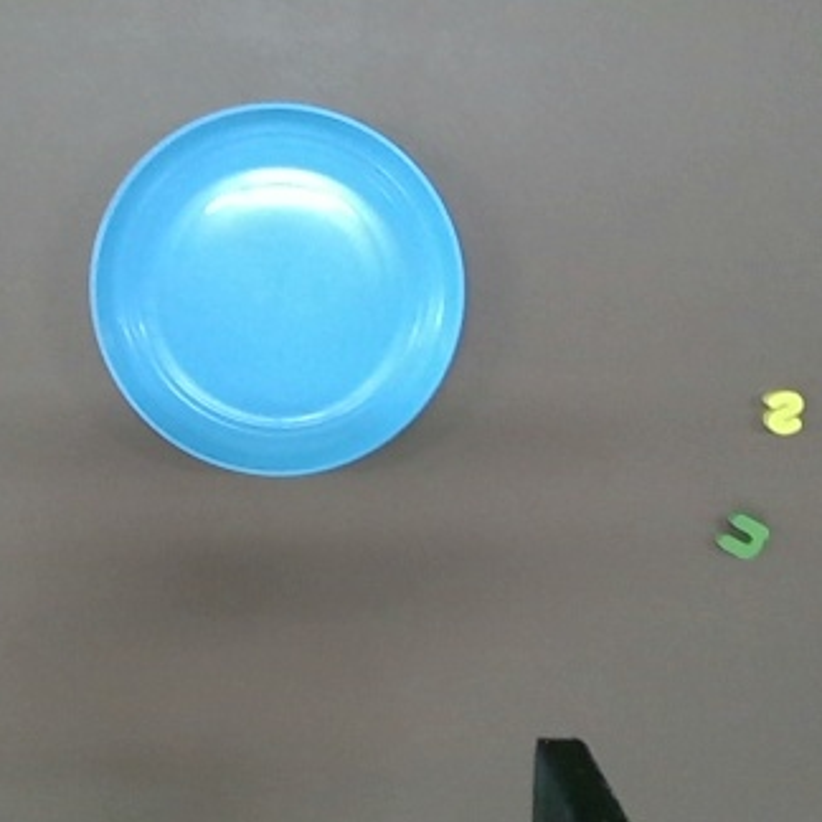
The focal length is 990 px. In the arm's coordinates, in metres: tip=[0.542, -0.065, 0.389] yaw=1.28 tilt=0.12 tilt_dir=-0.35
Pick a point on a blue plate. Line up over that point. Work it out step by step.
Blue plate: at (277, 290)
Where the gripper would land: (295, 357)
Error right in the picture ~ -0.009 m
Error up in the picture ~ 0.037 m
Picture right, in the arm's axes = (cos(yaw), sin(yaw)) = (cos(1.28), sin(1.28)) = (0.287, 0.958)
Picture up, in the arm's axes = (-sin(yaw), cos(yaw)) = (-0.958, 0.287)
Move = error right * picture right + error up * picture up = -0.009 * (0.287, 0.958) + 0.037 * (-0.958, 0.287) = (-0.038, 0.002) m
Goal = tip + move = (0.542, -0.065) + (-0.038, 0.002) = (0.504, -0.063) m
Distance to move = sqrt((-0.038)**2 + 0.002**2) = 0.038 m
Lined up before the move (within 0.02 m)? 0.038 >= 0.02, so no
